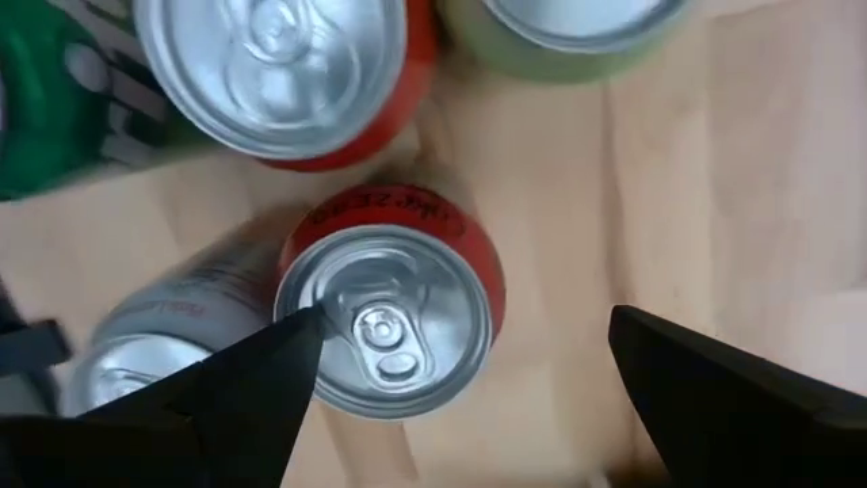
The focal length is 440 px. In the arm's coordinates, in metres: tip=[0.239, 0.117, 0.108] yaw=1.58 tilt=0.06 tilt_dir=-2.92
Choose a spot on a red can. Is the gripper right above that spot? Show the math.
Red can: pixel (390, 315)
Spot straight below the gripper: (472, 316)
Gap right in the picture ≈ -0.021 m
Gap up in the picture ≈ 0.001 m
Picture right, in the arm's axes = (cos(yaw), sin(yaw)) = (cos(1.58), sin(1.58)) = (-0.009, 1.000)
Picture up, in the arm's axes = (-sin(yaw), cos(yaw)) = (-1.000, -0.009)
Move = gap right × picture right + gap up × picture up = -0.021 × (-0.009, 1.000) + 0.001 × (-1.000, -0.009) = (-0.001, -0.021) m
Target = tip + move = (0.239, 0.117) + (-0.001, -0.021) = (0.238, 0.096) m
Distance to move = √((-0.001)² + (-0.021)²) = 0.021 m
Lined up (within 0.02 m)? 0.021 ≥ 0.02, so no
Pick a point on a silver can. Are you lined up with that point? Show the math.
Silver can: pixel (149, 355)
Spot straight below the gripper: (472, 316)
Gap right in the picture ≈ -0.086 m
Gap up in the picture ≈ -0.012 m
Picture right, in the arm's axes = (cos(yaw), sin(yaw)) = (cos(1.58), sin(1.58)) = (-0.009, 1.000)
Picture up, in the arm's axes = (-sin(yaw), cos(yaw)) = (-1.000, -0.009)
Move = gap right × picture right + gap up × picture up = -0.086 × (-0.009, 1.000) + (-0.012) × (-1.000, -0.009) = (0.013, -0.086) m
Target = tip + move = (0.239, 0.117) + (0.013, -0.086) = (0.252, 0.031) m
Distance to move = √(0.013² + (-0.086)²) = 0.087 m
Lined up (within 0.02 m)? 0.087 ≥ 0.02, so no
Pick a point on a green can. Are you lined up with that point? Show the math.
Green can: pixel (54, 102)
Spot straight below the gripper: (472, 316)
Gap right in the picture ≈ -0.105 m
Gap up in the picture ≈ 0.052 m
Picture right, in the arm's axes = (cos(yaw), sin(yaw)) = (cos(1.58), sin(1.58)) = (-0.009, 1.000)
Picture up, in the arm's axes = (-sin(yaw), cos(yaw)) = (-1.000, -0.009)
Move = gap right × picture right + gap up × picture up = -0.105 × (-0.009, 1.000) + 0.052 × (-1.000, -0.009) = (-0.051, -0.105) m
Target = tip + move = (0.239, 0.117) + (-0.051, -0.105) = (0.188, 0.012) m
Distance to move = √((-0.051)² + (-0.105)²) = 0.117 m
Lined up (within 0.02 m)? 0.117 ≥ 0.02, so no
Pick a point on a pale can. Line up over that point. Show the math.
Pale can: pixel (576, 27)
Spot straight below the gripper: (472, 316)
Gap right in the picture ≈ 0.021 m
Gap up in the picture ≈ 0.067 m
Picture right, in the arm's axes = (cos(yaw), sin(yaw)) = (cos(1.58), sin(1.58)) = (-0.009, 1.000)
Picture up, in the arm's axes = (-sin(yaw), cos(yaw)) = (-1.000, -0.009)
Move = gap right × picture right + gap up × picture up = 0.021 × (-0.009, 1.000) + 0.067 × (-1.000, -0.009) = (-0.067, 0.020) m
Target = tip + move = (0.239, 0.117) + (-0.067, 0.020) = (0.172, 0.137) m
Distance to move = √((-0.067)² + 0.020²) = 0.070 m
Lined up before moving (within 0.02 m)? 0.070 ≥ 0.02, so no
